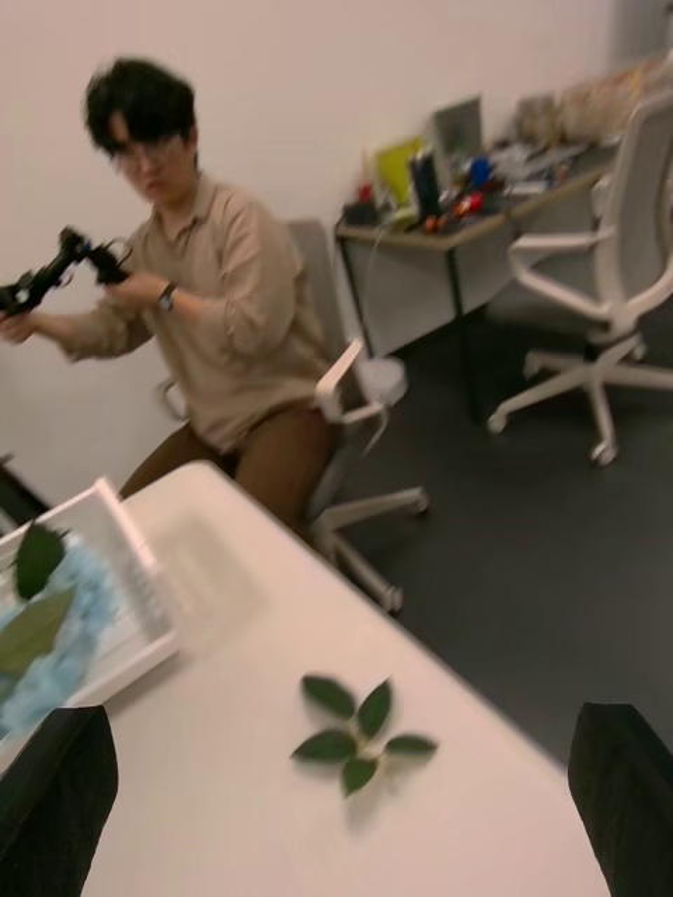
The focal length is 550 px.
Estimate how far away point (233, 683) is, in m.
0.581
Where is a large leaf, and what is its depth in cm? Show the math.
Location: (332, 695)
Edges: (321, 707), (337, 682)
Size in pixels = sqrt((337 - 321)^2 + (707 - 682)^2) = 30 px
Physical size: about 2.7 cm
Distance from the camera = focal length * physical size / size in pixels = 550 * 2.7 / 30 = 49.5 cm
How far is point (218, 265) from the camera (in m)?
1.007
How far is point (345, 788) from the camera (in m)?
0.429
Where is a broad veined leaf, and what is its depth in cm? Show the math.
Location: (375, 711)
Edges: (362, 732), (391, 684)
Size in pixels = sqrt((391 - 362)^2 + (732 - 684)^2) = 56 px
Physical size: about 5.1 cm
Distance from the camera = focal length * physical size / size in pixels = 550 * 5.1 / 56 = 50.1 cm
